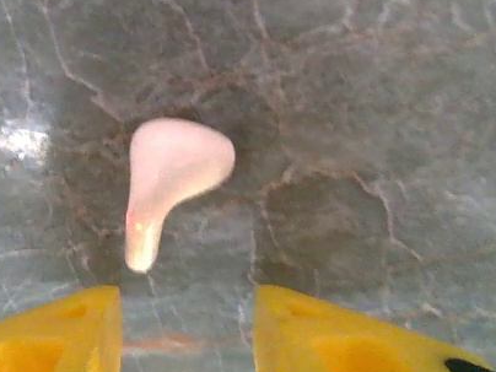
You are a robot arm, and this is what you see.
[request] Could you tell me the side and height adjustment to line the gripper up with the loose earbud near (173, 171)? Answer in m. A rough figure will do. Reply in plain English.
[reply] Shift 0.00 m left and 0.03 m up.
